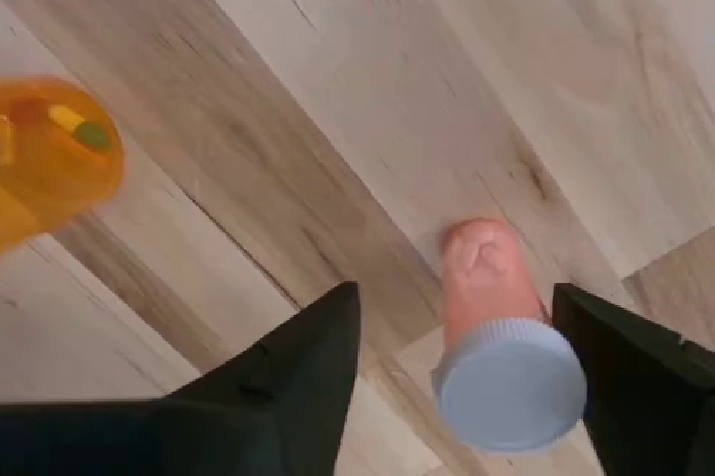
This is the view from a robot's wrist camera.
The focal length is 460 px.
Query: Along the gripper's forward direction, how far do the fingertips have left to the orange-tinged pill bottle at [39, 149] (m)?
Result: 0.015 metres
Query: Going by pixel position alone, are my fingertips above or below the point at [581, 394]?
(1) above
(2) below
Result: 1
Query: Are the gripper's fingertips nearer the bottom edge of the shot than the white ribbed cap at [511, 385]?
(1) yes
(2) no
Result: 2
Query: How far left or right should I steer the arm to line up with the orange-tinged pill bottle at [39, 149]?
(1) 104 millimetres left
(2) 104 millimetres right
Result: 1
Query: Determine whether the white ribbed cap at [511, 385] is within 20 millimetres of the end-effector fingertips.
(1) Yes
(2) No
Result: 2
